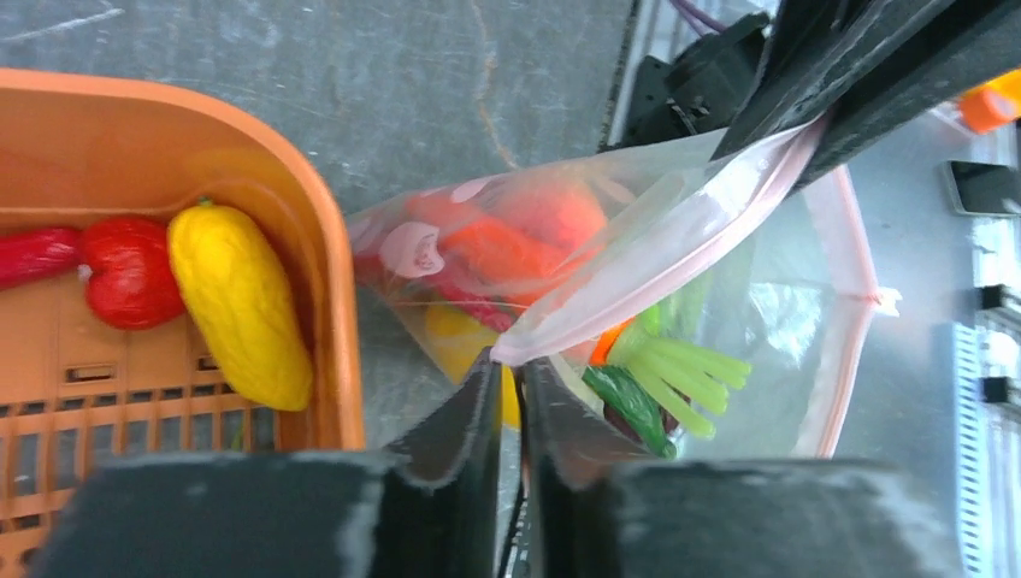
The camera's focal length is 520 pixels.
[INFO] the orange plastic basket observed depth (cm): 28.6
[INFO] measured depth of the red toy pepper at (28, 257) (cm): 26.4
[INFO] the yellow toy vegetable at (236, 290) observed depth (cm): 25.8
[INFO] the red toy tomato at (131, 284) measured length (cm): 5.8
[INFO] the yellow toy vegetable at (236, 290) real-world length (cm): 11.8
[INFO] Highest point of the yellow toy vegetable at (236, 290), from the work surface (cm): 10.1
